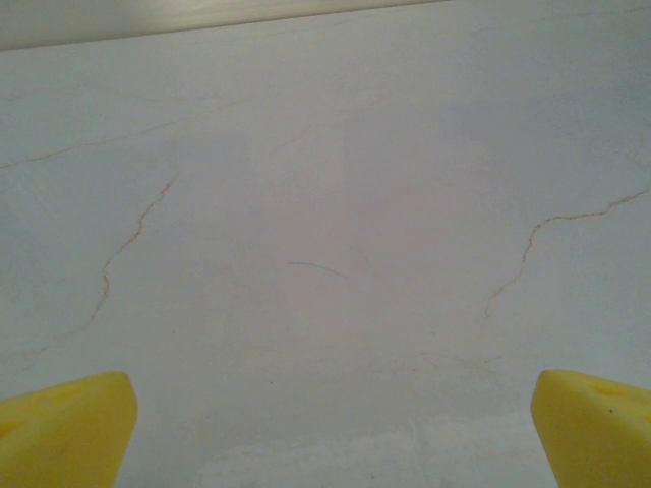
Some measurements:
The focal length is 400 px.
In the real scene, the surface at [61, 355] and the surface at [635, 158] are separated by 0.320 metres, point to point.
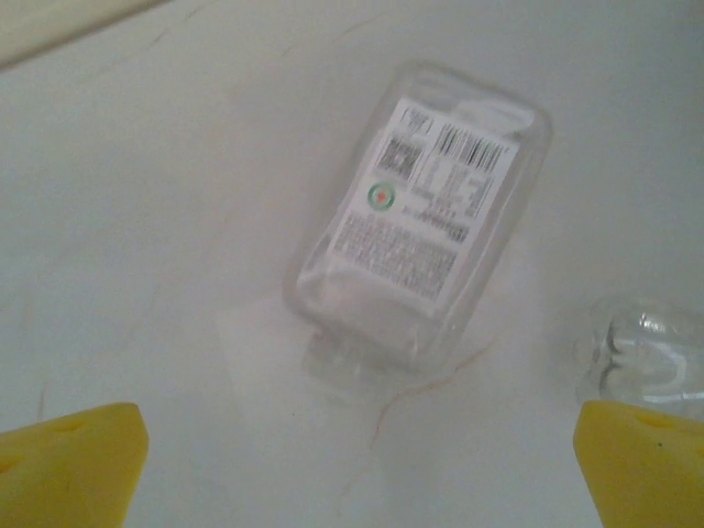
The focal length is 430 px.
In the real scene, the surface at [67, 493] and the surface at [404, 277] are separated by 0.148 metres, point to point.
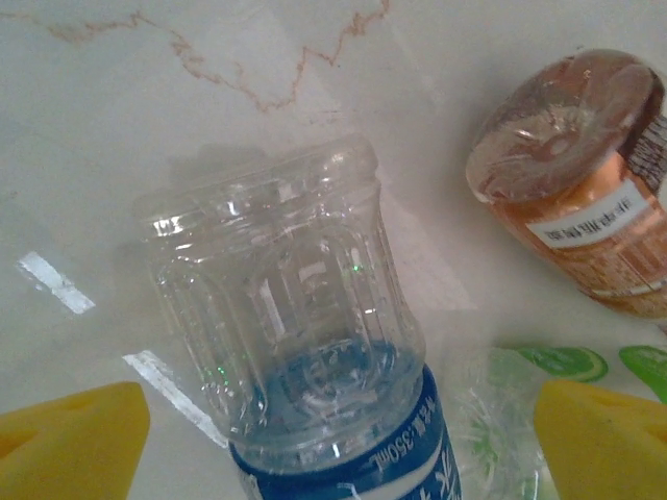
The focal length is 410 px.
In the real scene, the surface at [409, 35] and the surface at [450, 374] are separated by 0.129 metres, point to point.
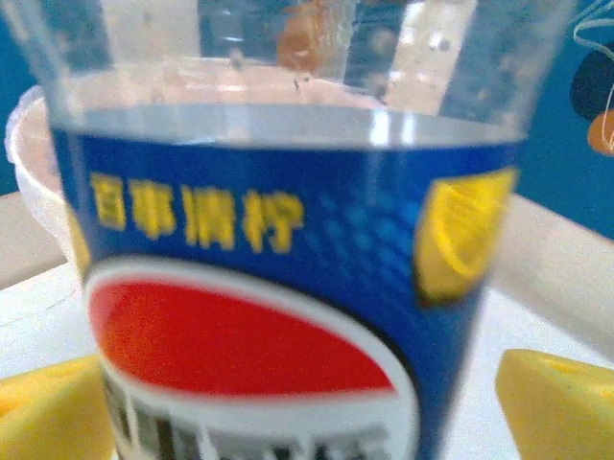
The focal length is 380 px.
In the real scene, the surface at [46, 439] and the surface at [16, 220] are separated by 0.517 metres, point to point.
